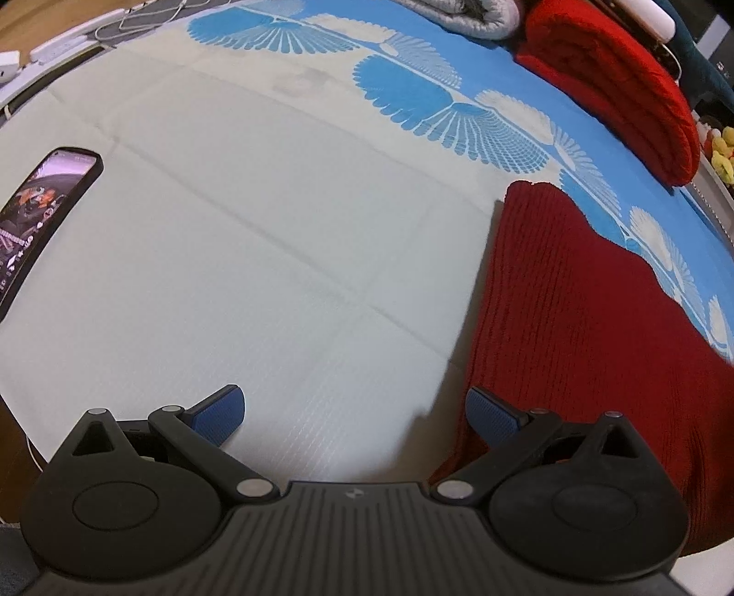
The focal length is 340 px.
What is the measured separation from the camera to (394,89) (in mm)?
330

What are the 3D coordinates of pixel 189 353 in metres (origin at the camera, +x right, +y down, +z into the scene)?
(-0.090, 0.025, 0.167)

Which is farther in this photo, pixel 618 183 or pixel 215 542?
pixel 618 183

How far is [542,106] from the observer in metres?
0.46

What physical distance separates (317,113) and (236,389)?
257 mm

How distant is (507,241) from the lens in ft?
0.73

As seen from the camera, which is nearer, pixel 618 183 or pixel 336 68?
pixel 336 68

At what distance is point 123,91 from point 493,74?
554mm

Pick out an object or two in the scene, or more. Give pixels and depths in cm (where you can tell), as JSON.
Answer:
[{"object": "folded blanket", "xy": [615, 87]}, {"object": "phone", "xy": [44, 220]}, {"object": "knit garment", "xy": [574, 330], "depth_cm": 20.9}]

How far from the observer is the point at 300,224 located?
0.22 meters

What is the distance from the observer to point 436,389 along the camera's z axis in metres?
0.19

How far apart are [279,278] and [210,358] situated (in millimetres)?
62

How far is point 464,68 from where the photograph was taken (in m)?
0.43

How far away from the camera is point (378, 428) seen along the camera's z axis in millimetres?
176

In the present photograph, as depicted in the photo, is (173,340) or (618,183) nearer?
(173,340)

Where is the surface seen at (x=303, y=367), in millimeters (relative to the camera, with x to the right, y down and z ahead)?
(-29, 33, 180)

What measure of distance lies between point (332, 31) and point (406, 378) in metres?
0.48

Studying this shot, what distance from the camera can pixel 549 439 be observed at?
78 mm
